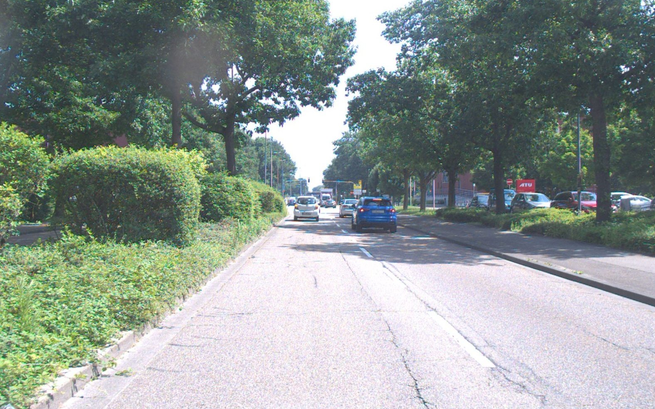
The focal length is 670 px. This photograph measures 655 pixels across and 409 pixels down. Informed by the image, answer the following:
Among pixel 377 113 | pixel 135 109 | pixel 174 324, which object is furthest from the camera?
pixel 135 109

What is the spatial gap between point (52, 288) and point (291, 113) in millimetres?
31130

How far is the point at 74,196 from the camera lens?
12.7 meters

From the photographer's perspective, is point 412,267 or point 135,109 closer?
point 412,267

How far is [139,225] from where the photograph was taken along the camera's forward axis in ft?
40.6

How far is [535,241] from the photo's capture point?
21609 millimetres

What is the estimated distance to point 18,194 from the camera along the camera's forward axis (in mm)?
10668

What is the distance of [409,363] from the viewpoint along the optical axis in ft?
20.9

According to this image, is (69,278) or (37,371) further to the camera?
(69,278)

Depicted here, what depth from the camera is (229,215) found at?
1053 inches

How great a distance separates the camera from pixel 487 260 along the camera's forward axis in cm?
1740

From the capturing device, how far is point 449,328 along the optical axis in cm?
814

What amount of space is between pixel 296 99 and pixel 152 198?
26730mm

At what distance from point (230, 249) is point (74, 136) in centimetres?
3465

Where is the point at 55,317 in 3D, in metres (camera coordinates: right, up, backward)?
(-2.59, -1.03, -6.37)

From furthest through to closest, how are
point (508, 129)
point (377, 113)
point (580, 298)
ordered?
point (377, 113)
point (508, 129)
point (580, 298)

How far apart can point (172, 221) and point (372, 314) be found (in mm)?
5490

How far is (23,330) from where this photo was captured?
20.1 feet

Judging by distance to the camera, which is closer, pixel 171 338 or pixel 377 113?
pixel 171 338

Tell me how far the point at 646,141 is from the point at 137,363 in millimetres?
41317

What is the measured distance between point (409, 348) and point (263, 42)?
1672 centimetres

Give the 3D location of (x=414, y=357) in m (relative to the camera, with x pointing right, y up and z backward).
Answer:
(0.85, -1.43, -6.67)

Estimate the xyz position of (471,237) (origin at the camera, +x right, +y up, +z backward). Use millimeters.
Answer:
(5252, -1143, -24753)
